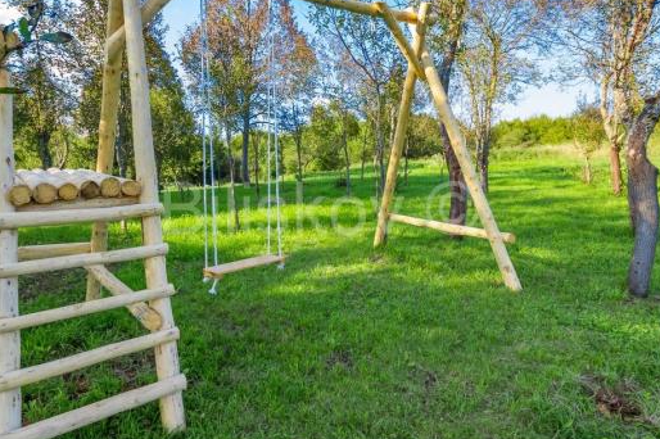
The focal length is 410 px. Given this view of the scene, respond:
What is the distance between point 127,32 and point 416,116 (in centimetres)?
1913

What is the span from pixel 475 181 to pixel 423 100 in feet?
39.8

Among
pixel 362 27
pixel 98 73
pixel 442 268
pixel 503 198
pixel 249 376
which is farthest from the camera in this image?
pixel 503 198

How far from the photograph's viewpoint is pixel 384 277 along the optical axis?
5.71m

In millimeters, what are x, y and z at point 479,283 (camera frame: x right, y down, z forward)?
(1944, 826, 5533)

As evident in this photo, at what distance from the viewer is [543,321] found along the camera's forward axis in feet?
14.2

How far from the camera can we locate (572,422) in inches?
106

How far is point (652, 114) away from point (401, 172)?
878 inches

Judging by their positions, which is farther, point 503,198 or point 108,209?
point 503,198

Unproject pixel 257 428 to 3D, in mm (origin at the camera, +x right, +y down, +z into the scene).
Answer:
(-471, 1335, 2688)

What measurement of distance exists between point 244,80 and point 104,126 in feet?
15.8

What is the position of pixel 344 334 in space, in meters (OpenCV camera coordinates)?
(0.13, 1.10, 4.03)

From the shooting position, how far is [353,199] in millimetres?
13717

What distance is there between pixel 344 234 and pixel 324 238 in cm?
50

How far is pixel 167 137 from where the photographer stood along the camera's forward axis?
40.7 feet

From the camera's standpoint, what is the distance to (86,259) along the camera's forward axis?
2.35 metres

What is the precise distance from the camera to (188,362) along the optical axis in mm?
3393

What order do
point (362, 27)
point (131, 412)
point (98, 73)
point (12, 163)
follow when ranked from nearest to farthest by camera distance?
1. point (12, 163)
2. point (131, 412)
3. point (98, 73)
4. point (362, 27)

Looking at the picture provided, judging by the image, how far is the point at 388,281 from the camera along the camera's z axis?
5544mm

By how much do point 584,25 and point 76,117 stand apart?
1320cm

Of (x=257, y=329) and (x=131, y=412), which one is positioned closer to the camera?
(x=131, y=412)

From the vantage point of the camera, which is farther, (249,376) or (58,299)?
(58,299)

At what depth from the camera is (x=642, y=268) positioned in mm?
5019
